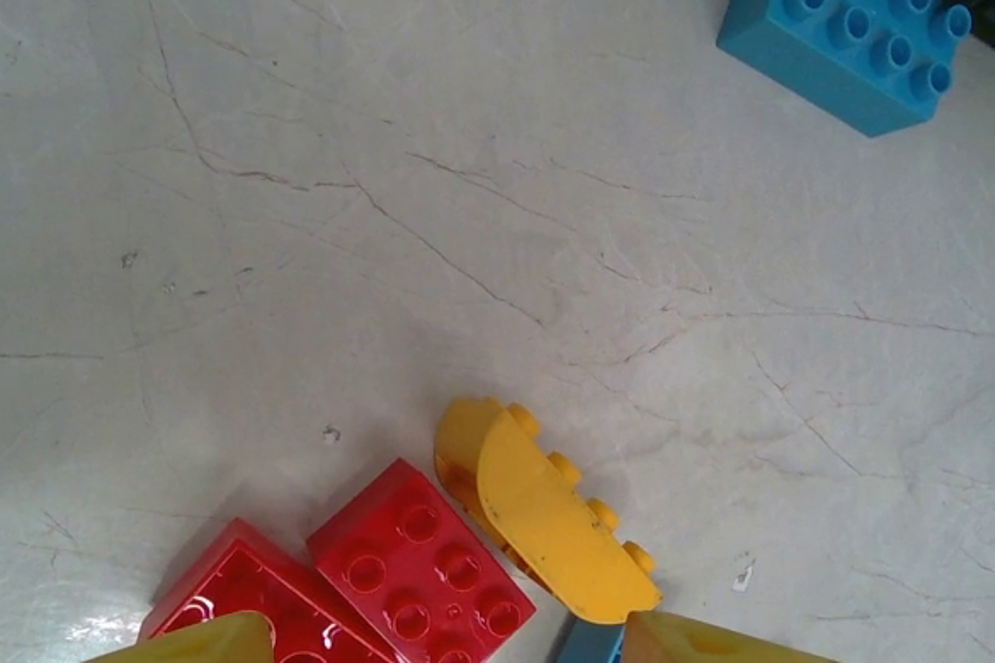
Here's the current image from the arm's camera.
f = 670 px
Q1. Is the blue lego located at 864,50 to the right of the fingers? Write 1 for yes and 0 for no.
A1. 1

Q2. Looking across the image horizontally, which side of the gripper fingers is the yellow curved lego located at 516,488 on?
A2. Right

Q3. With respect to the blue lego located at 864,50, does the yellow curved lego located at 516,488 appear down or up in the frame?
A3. Down

